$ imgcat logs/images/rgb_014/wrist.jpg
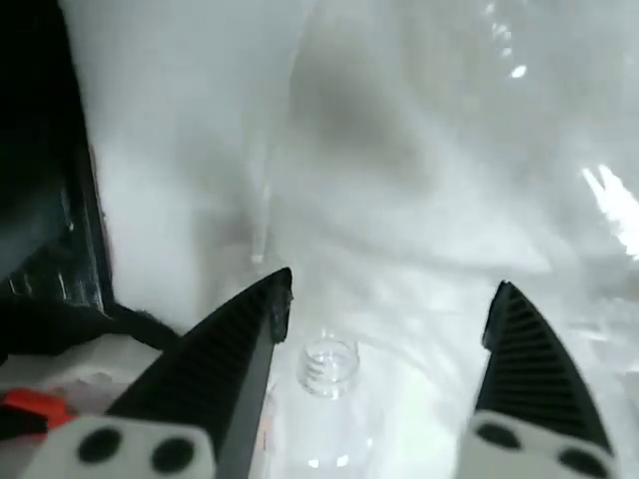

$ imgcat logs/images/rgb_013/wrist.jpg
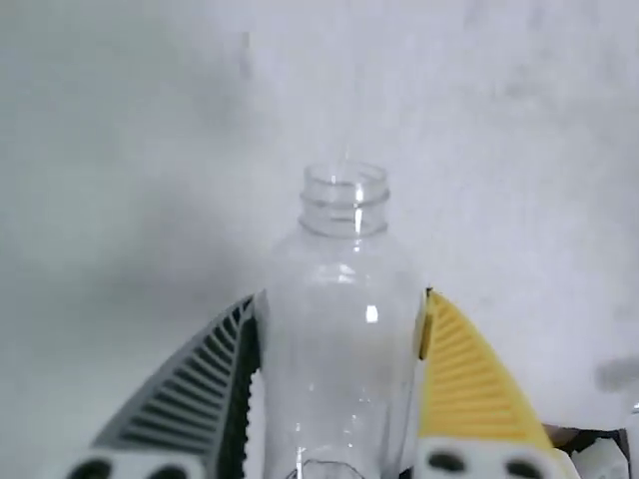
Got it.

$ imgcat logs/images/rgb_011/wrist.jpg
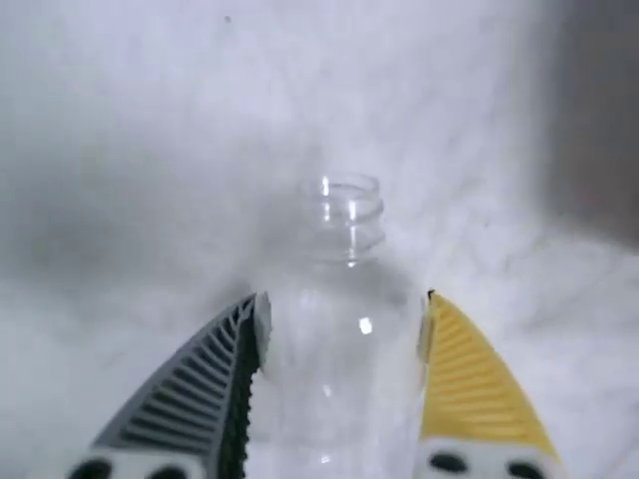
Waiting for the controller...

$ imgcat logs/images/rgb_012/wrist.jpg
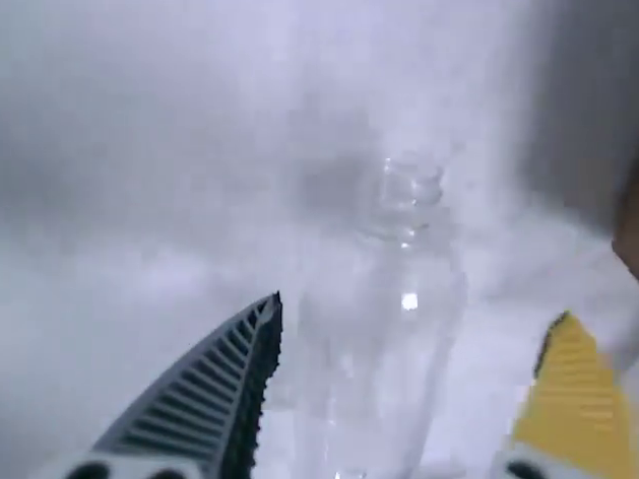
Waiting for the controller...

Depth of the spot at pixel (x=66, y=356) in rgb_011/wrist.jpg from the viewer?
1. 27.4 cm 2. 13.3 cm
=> 2. 13.3 cm
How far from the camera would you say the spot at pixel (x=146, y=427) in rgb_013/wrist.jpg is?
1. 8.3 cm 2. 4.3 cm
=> 1. 8.3 cm
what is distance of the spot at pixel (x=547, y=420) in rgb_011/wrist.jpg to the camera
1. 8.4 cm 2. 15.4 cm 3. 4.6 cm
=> 2. 15.4 cm
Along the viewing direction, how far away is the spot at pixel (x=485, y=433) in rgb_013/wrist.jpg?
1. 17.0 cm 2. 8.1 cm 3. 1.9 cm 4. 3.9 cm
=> 2. 8.1 cm
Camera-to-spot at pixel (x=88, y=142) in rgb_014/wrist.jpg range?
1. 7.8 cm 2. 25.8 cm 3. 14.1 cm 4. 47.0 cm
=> 3. 14.1 cm
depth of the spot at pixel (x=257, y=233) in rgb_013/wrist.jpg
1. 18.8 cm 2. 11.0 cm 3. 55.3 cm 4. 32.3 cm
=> 1. 18.8 cm
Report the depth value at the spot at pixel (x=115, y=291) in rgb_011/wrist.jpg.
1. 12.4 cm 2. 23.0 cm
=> 1. 12.4 cm
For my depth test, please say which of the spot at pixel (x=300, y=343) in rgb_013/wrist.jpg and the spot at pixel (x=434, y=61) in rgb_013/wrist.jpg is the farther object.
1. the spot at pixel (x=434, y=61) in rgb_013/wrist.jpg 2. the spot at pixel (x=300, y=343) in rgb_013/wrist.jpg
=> 1. the spot at pixel (x=434, y=61) in rgb_013/wrist.jpg
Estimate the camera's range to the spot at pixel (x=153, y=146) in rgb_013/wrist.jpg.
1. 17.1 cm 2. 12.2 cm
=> 1. 17.1 cm
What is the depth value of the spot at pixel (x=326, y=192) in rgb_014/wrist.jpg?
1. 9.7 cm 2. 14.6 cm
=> 2. 14.6 cm
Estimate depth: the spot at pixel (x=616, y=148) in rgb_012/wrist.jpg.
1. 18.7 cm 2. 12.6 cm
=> 2. 12.6 cm
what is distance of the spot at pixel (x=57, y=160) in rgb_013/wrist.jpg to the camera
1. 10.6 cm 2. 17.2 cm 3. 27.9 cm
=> 2. 17.2 cm
